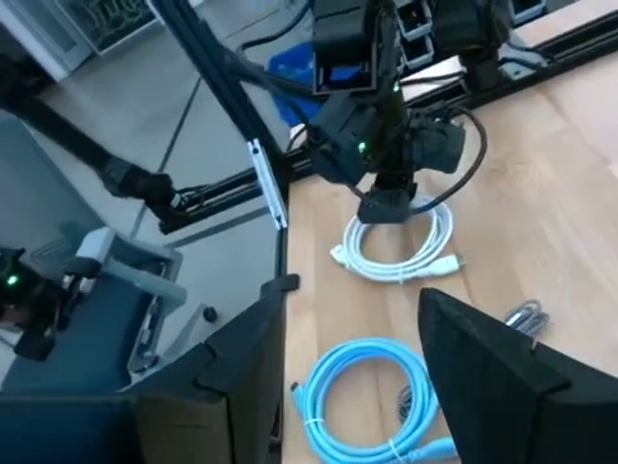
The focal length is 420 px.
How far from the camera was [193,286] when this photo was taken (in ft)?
7.030

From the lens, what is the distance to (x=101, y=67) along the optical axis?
18.332 ft

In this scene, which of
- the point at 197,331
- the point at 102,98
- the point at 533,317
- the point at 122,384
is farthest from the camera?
the point at 102,98

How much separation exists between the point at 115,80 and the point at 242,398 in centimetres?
609.2

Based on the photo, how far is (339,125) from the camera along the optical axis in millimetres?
394

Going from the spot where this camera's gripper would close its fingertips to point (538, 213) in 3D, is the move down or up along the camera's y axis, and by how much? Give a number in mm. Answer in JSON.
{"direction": "up", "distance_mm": 41}

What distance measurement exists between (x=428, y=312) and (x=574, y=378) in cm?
3.9

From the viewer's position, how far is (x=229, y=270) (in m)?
2.099

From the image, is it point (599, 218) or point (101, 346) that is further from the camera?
point (101, 346)

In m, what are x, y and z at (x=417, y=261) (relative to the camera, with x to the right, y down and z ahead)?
(0.130, 0.035, 0.496)

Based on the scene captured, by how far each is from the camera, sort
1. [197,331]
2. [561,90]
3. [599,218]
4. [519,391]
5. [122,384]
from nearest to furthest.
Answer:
[519,391], [599,218], [561,90], [122,384], [197,331]

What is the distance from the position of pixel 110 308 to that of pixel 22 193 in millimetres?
427

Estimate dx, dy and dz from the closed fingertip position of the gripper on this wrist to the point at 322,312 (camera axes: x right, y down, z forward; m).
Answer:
(0.006, 0.083, 0.421)

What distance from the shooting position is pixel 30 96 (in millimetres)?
617

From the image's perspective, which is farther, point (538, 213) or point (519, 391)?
point (538, 213)

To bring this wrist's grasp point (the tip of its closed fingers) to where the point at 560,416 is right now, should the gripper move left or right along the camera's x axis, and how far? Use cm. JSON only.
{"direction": "right", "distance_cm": 2.2}

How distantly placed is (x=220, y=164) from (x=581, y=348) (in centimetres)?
279.0

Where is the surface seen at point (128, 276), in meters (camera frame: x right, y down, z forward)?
(-0.513, 0.126, 1.181)

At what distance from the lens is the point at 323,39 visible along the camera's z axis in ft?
1.276

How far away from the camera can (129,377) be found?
1149 mm

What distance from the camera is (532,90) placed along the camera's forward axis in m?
0.622

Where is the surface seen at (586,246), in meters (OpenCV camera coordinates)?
(0.288, 0.015, 0.427)

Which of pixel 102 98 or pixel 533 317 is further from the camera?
pixel 102 98

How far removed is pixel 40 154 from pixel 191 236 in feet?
4.466

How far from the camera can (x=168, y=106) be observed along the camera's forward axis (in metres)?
4.230

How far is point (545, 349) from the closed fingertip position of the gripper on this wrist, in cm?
4.9

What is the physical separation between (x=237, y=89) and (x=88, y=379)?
3.023ft
